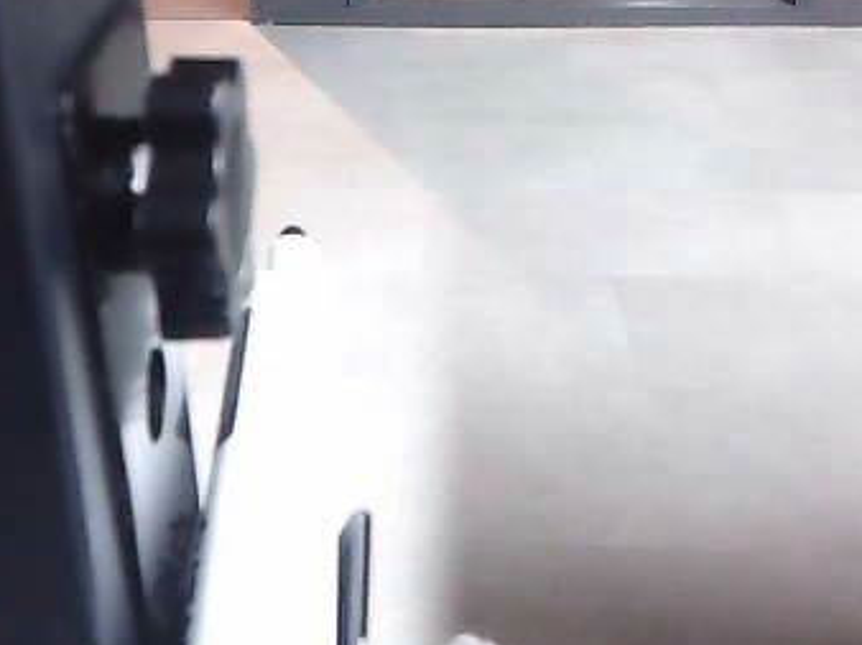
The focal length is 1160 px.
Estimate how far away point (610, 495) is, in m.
1.295
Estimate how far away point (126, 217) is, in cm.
9.0
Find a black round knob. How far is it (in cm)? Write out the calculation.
Pixel: (192, 217)
Opposite edges: (187, 338), (200, 61)
Span in pixels = sqrt((200 - 187)^2 + (338 - 61)^2) = 277 px
Actual span: about 2.1 cm
Distance = focal length * actual span / span in pixels = 1160 * 2.1 / 277 = 8.8 cm
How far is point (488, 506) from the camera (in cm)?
127.7
